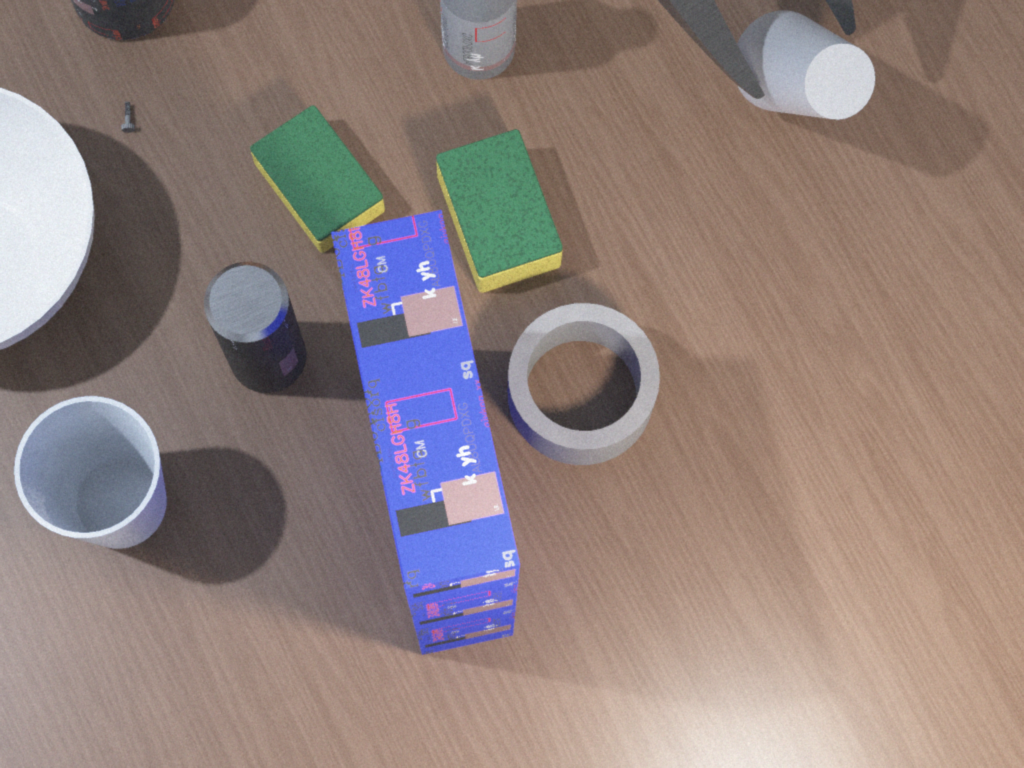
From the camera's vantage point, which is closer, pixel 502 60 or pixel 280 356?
pixel 280 356

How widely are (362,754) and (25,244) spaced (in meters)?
0.425

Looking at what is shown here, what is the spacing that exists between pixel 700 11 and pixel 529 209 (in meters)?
0.178

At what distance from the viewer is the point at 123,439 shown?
129.6 cm

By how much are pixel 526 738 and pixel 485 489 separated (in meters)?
0.303

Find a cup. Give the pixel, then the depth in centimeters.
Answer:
(805, 67), 127.5 centimeters

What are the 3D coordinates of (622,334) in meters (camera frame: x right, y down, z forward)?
(0.074, -0.033, 1.319)

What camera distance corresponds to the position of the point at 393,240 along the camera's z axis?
108.7cm

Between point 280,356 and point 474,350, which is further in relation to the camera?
point 474,350

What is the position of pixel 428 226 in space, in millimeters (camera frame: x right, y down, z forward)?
(-46, -87, 1089)

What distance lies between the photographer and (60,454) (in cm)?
128.2

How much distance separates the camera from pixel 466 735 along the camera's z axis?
51.06 inches

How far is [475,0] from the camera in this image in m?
1.302

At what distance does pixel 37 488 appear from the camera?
1.253 meters

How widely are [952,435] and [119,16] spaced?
647mm

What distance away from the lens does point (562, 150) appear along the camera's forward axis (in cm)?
140.3

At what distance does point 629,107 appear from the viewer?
4.634 ft

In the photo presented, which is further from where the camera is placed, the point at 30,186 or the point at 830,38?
the point at 30,186
